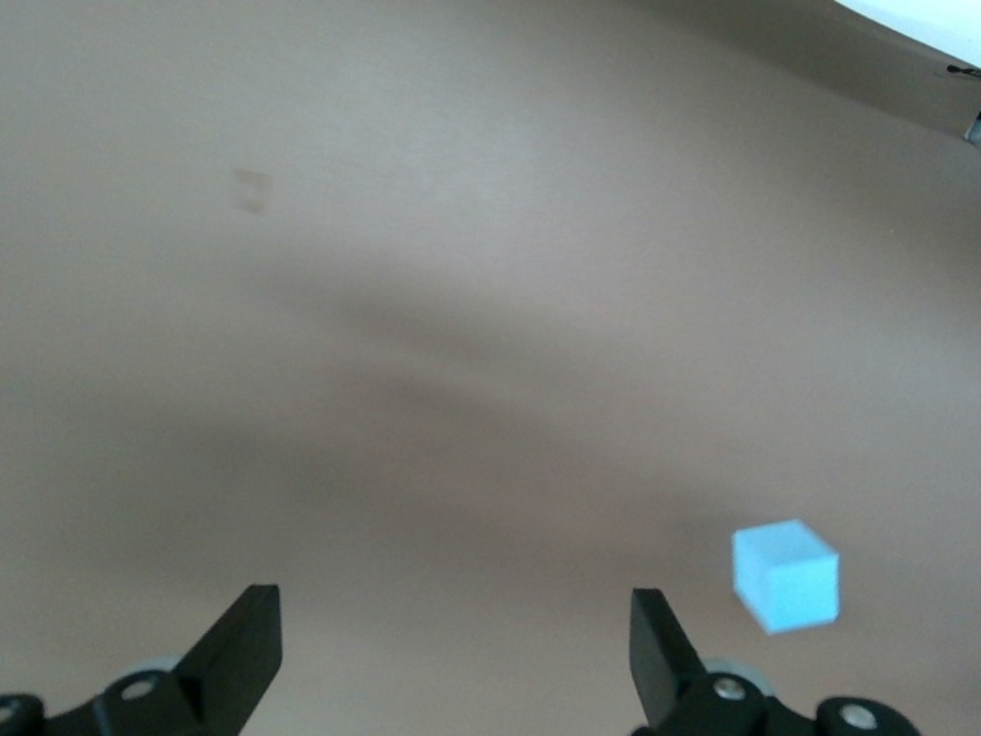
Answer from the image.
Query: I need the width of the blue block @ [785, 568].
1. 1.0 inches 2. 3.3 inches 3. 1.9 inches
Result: 2. 3.3 inches
